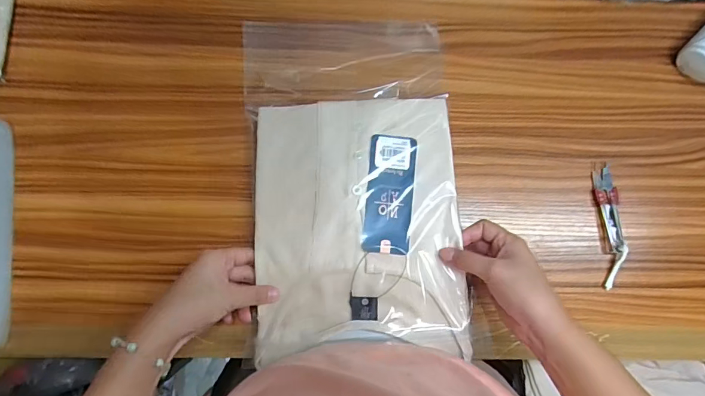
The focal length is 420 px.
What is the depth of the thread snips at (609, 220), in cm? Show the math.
Edge pixels: (598, 169), (612, 287)
Physical size ≈ 13.2 cm
Size in pixels = √((612 - 598)² + (287 - 169)²) = 119 px
Distance = focal length · physical size / size in pixels = 420 · 13.2 / 119 = 46.6 cm
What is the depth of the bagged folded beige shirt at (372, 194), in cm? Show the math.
Edge pixels: (350, 23), (363, 337)
Physical size ≈ 33.3 cm
Size in pixels = √((363 - 350)² + (337 - 23)²) = 314 px
Distance = focal length · physical size / size in pixels = 420 · 33.3 / 314 = 44.5 cm
